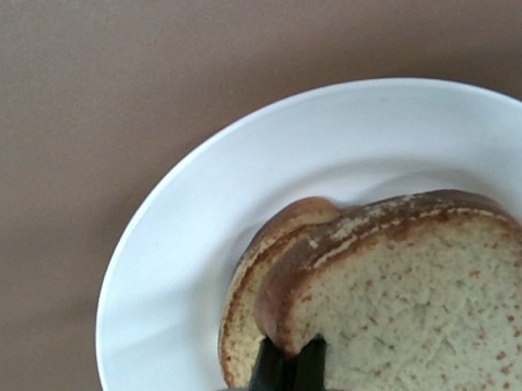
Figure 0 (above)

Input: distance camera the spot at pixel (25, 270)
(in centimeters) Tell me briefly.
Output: It's 23.1 centimetres away.
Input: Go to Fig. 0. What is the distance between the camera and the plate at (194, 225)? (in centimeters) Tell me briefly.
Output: 19.2 centimetres from the camera.
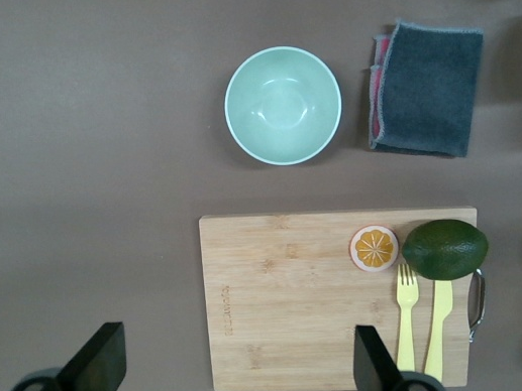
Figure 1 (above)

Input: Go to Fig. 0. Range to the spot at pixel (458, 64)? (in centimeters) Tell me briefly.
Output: It's roughly 19.4 centimetres from the lens.
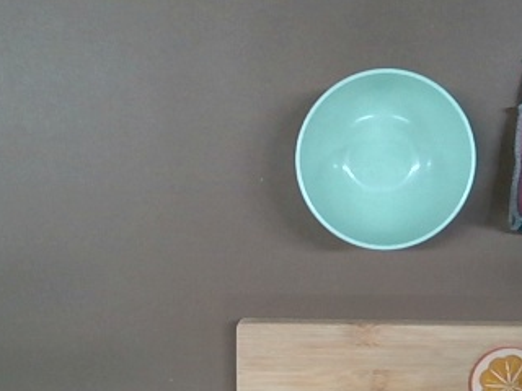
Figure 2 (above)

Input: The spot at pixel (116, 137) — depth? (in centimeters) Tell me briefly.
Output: The depth is 49.0 centimetres.
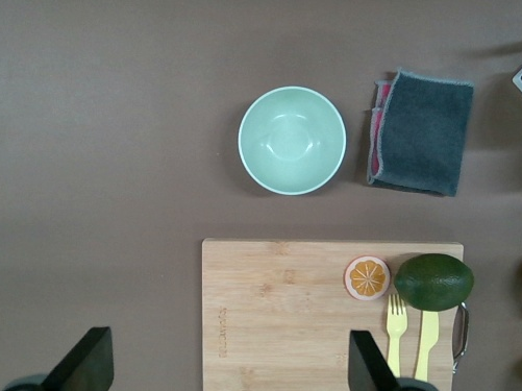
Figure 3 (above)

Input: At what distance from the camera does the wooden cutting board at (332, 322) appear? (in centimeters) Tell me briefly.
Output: 51.6 centimetres, roughly.
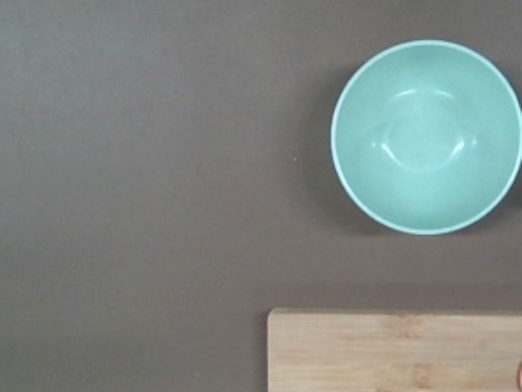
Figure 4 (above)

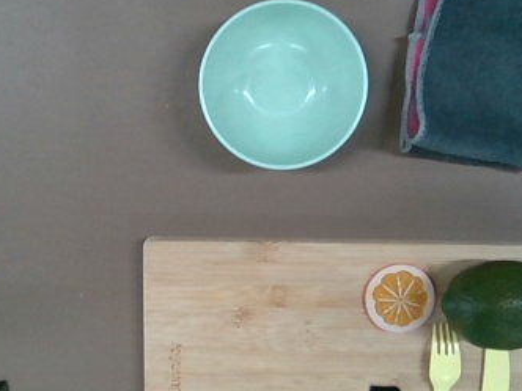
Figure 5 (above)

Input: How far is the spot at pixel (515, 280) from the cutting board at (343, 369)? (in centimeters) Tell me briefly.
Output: Around 15.5 centimetres, point to point.
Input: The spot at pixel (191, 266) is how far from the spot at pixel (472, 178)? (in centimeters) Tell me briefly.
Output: Best guess: 23.9 centimetres.
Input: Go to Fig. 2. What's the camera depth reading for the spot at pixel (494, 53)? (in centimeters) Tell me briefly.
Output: Roughly 45.2 centimetres.
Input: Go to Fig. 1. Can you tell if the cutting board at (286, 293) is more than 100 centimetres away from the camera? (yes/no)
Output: No
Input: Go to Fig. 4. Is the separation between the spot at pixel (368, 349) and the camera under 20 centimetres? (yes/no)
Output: No
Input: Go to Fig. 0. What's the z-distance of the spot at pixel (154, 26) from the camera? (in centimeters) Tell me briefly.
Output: Its depth is about 19.3 centimetres.
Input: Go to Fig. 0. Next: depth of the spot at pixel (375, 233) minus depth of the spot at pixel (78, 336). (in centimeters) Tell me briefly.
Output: I'd say -9.5 centimetres.
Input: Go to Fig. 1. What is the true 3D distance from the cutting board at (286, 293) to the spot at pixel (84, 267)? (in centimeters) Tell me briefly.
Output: Somewhere around 26.2 centimetres.
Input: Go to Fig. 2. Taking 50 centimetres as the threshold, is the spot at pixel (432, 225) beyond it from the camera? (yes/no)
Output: No
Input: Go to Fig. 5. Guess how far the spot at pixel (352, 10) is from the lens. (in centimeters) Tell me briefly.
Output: Roughly 47.4 centimetres.
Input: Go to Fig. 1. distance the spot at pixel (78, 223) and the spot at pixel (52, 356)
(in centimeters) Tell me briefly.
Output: 19.5 centimetres
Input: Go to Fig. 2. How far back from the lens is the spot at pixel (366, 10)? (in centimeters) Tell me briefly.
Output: 46.1 centimetres.
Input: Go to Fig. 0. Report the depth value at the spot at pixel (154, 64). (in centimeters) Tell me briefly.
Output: Depth: 19.8 centimetres.
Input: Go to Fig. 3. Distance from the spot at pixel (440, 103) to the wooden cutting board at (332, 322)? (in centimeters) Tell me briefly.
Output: approx 30.3 centimetres
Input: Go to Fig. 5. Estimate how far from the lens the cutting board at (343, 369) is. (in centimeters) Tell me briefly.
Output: Maybe 51.1 centimetres.
